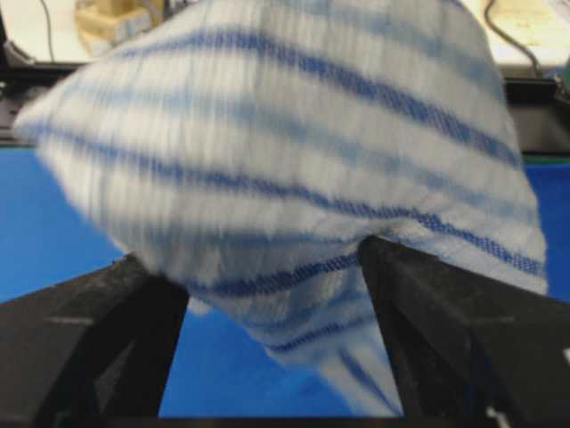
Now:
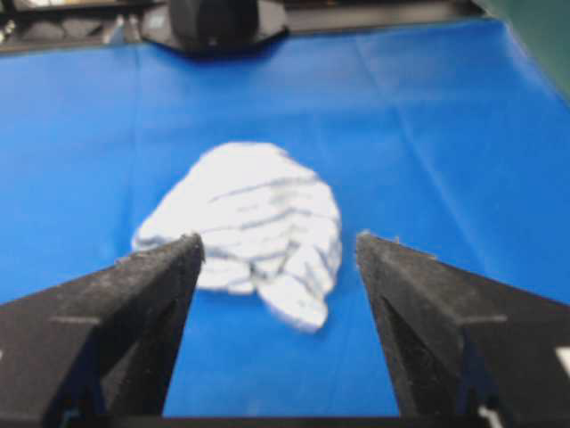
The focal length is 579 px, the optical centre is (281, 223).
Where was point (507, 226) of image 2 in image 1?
out of view
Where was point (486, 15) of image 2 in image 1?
out of view
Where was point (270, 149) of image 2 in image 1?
out of view
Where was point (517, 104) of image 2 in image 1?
out of view
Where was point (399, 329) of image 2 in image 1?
on the gripper
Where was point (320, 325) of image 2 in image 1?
out of view
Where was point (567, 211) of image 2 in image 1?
out of view
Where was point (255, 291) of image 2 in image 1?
out of view
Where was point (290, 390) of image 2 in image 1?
out of view
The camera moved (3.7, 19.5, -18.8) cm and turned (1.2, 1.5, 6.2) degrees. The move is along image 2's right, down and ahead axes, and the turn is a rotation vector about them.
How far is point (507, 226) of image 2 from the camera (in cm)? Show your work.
In image 1: out of view, so can't triangulate
Estimated depth ≈ 49.4 cm
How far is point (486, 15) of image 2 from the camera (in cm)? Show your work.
In image 1: out of view, so can't triangulate
Estimated depth ≈ 84.3 cm
